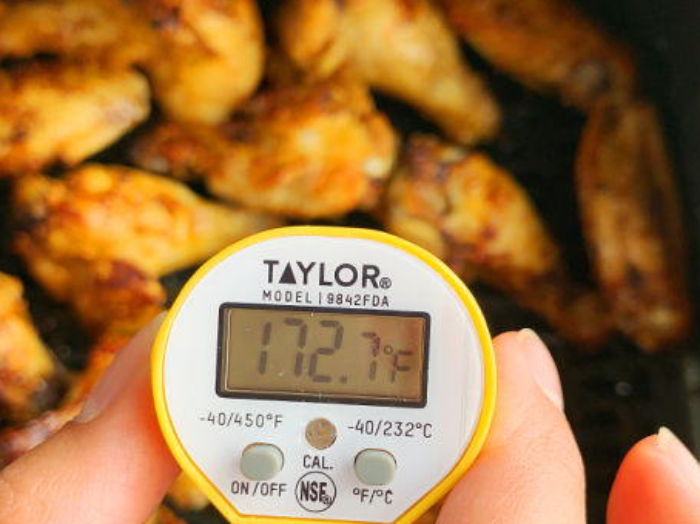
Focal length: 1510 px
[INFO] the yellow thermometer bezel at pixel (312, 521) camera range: 18 cm
